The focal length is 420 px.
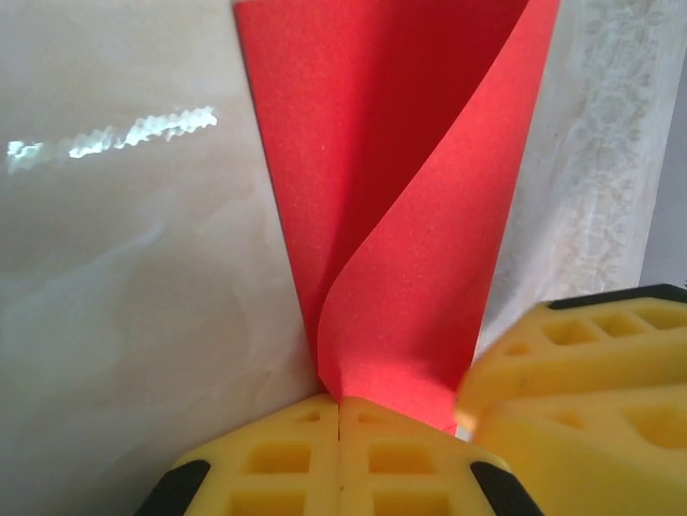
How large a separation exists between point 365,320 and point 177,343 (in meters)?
0.039

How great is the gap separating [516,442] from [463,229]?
4.3cm

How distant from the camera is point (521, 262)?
168mm

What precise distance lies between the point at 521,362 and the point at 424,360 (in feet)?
0.078

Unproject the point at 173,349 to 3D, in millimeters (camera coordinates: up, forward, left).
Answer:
(-13, 63, 25)

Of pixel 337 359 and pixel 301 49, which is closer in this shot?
pixel 301 49

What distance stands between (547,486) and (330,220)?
58 millimetres

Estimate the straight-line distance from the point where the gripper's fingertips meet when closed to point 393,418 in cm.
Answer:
2.0

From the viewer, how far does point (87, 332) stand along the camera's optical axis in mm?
54

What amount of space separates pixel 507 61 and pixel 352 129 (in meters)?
0.035

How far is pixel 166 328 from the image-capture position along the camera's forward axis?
0.203ft

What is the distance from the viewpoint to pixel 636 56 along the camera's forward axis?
0.235m

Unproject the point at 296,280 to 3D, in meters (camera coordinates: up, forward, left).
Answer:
(-0.003, 0.078, 0.007)

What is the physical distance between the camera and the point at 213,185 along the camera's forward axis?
0.062m

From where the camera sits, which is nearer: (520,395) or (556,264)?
(520,395)

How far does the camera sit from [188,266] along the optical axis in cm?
6.2

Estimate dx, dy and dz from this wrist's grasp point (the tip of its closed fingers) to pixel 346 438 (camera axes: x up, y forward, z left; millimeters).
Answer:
(5, -24, -1)

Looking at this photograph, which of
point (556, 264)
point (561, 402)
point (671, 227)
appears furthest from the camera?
point (671, 227)

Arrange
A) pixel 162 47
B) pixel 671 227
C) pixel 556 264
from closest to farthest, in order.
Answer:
1. pixel 162 47
2. pixel 556 264
3. pixel 671 227

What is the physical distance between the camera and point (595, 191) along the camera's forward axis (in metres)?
0.233

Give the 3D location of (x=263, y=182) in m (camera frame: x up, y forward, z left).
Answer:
(0.013, 0.069, 0.012)

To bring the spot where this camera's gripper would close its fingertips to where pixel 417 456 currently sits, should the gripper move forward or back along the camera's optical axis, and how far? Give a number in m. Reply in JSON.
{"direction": "back", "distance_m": 0.023}

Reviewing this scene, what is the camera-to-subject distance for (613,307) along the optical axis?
100 millimetres

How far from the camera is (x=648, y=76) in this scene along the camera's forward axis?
271 mm

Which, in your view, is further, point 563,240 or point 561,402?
point 563,240

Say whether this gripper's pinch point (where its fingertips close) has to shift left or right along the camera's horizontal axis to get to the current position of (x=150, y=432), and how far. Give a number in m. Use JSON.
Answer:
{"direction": "left", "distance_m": 0.029}

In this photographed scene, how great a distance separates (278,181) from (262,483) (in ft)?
0.149
